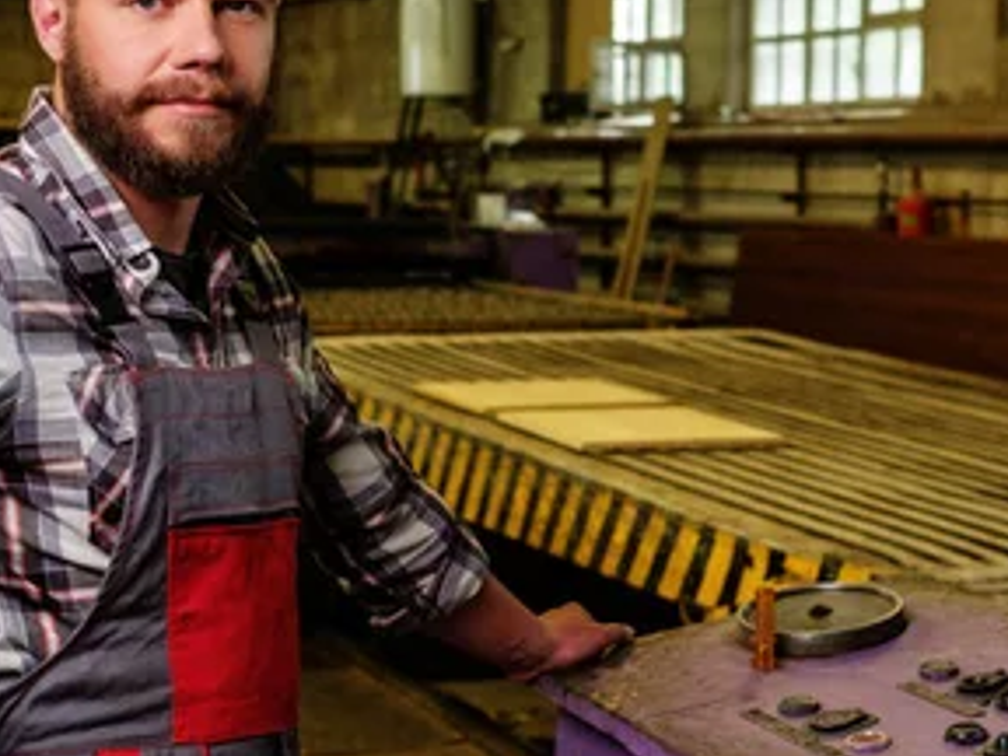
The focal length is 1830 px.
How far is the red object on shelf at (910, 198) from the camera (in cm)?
860.9
